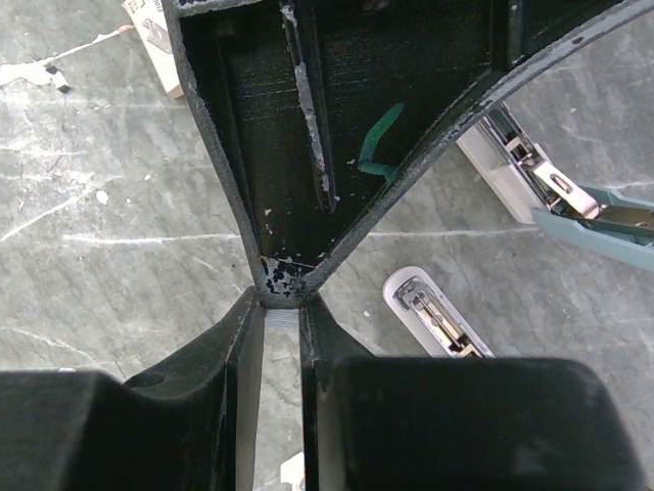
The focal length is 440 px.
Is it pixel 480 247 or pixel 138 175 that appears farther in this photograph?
pixel 480 247

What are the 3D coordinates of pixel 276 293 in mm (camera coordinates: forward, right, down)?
(125, -14, 13)

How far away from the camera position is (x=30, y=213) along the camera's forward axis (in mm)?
247

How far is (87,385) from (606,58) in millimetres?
345

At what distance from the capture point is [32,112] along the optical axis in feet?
0.803

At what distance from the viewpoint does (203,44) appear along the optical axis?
0.086m

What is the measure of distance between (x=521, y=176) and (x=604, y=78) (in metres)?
0.100

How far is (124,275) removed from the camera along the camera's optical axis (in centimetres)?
25.5

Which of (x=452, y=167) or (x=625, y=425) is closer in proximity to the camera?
(x=452, y=167)

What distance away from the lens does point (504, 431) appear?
3.1cm

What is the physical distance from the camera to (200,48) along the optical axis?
86mm

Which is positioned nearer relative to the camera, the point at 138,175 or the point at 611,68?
the point at 138,175

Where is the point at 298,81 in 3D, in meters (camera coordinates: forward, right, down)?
(0.091, -0.006, -0.034)

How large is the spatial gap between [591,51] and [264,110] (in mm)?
277

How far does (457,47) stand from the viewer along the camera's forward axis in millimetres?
89

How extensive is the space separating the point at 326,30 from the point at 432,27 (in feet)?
0.069

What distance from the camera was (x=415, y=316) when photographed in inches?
10.51
